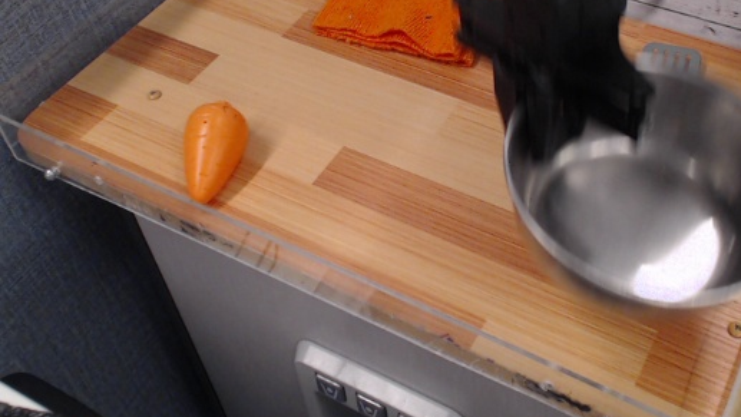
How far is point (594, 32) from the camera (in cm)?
35.2
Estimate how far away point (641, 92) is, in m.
0.329
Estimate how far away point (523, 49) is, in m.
0.352
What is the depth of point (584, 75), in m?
0.340
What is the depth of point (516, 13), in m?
0.343
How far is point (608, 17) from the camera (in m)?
0.355
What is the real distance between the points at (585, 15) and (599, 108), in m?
0.040
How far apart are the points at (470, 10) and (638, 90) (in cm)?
8.4
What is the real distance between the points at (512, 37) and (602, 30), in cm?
3.7
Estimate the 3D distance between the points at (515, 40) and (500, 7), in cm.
2.2
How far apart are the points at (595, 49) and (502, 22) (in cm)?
4.2
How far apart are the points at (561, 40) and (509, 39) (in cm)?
2.9
